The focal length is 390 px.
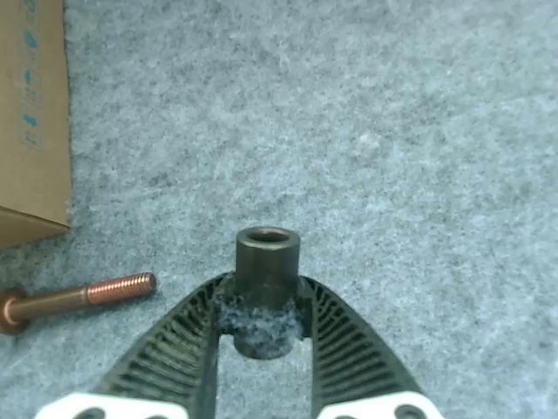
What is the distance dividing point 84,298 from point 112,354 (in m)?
0.027

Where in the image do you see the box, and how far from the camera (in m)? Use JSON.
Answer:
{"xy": [30, 86], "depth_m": 0.180}

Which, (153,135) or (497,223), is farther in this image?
(153,135)

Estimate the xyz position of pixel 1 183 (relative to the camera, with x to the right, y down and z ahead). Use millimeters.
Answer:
(-111, -10, 151)

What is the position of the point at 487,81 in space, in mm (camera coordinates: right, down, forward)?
(83, -53, 165)

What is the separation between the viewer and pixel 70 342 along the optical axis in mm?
174

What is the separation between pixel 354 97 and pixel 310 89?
20 millimetres

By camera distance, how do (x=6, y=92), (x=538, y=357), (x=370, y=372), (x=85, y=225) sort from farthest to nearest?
(x=85, y=225), (x=6, y=92), (x=538, y=357), (x=370, y=372)

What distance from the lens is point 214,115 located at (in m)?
0.187

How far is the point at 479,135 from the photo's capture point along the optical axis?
0.525 feet

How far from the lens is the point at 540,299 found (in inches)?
5.57

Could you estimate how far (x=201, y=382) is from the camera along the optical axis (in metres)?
0.083

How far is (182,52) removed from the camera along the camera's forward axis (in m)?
0.200

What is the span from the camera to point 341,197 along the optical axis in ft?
0.541

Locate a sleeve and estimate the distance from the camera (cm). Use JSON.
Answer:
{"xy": [268, 257], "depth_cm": 10.2}

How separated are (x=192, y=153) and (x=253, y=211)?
4.3cm

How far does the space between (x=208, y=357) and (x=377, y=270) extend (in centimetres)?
8.3

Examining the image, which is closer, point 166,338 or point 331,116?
point 166,338

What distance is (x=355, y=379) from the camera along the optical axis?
84 mm
